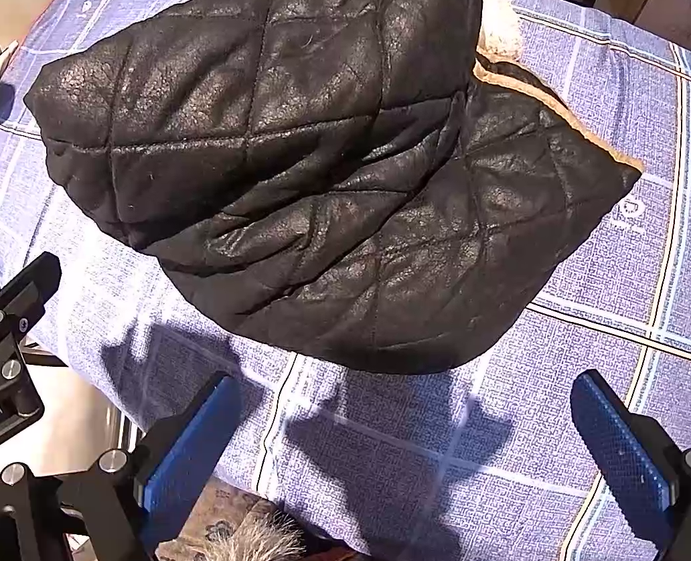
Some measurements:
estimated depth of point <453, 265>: 24.2 cm
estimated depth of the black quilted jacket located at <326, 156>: 19.5 cm
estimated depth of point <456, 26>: 18.7 cm
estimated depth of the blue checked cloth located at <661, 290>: 29.3 cm
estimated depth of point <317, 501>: 33.5 cm
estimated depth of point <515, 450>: 31.1 cm
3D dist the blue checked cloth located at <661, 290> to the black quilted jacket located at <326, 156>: 31.8 cm
